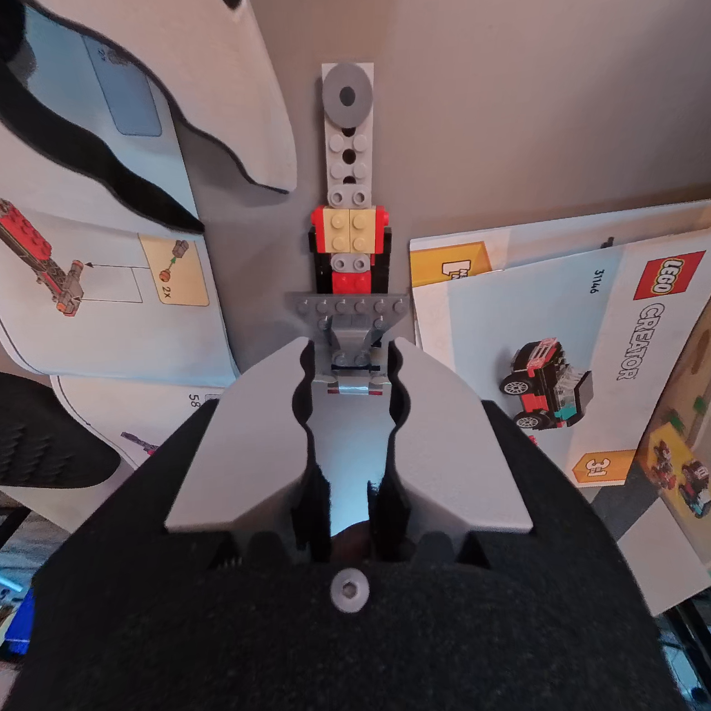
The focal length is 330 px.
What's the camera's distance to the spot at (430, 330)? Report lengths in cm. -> Somewhere near 17 centimeters.
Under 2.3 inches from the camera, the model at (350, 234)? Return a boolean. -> false
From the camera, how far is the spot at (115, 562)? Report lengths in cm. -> I'd say 6 centimeters.
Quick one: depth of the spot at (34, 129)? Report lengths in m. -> Looks like 0.08 meters.
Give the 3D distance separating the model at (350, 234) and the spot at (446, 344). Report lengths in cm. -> It comes to 8 centimeters.
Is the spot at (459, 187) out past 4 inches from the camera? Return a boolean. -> true
